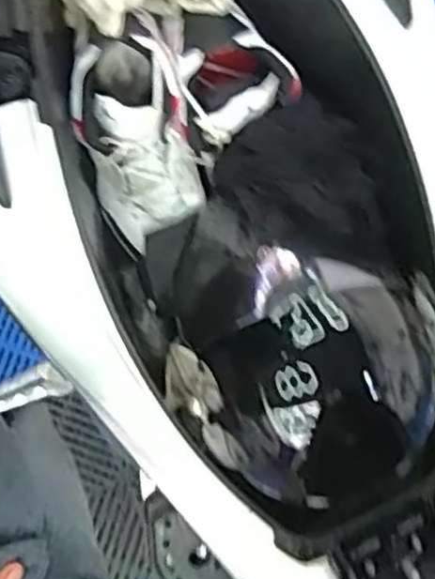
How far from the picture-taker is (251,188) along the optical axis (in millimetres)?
652

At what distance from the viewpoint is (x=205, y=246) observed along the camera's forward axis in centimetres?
75.0

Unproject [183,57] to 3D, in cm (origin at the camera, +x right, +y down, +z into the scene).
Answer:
(-3.0, -21.2, 62.8)

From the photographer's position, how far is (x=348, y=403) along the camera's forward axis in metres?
0.716

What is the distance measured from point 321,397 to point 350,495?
0.092 metres

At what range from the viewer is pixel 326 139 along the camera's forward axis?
0.650 meters

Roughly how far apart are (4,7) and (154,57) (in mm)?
140

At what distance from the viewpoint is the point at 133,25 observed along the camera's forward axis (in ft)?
1.982

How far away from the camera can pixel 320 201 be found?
663mm

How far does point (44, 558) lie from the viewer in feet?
1.795

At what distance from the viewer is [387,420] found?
28.05 inches

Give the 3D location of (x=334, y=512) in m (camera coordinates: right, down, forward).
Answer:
(0.101, 0.193, 0.717)

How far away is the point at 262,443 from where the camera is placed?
706 mm

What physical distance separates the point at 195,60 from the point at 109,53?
3.52 inches

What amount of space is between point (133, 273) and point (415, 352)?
0.293m

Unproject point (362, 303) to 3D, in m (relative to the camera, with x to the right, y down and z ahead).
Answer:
(0.128, 0.008, 0.682)
